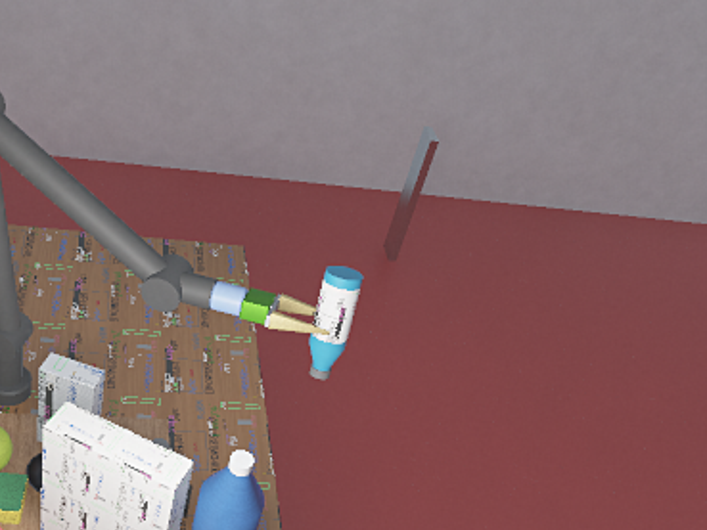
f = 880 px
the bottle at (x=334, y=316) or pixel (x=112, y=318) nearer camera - the bottle at (x=334, y=316)
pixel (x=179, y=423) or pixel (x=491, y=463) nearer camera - pixel (x=179, y=423)
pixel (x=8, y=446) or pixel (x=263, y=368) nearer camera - pixel (x=8, y=446)
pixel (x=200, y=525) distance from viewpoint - 3.7 feet
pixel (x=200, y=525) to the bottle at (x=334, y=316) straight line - 1.1 feet
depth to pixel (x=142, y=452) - 3.6 feet
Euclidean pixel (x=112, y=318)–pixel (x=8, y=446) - 1.4 feet
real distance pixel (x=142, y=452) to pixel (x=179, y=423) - 1.4 feet
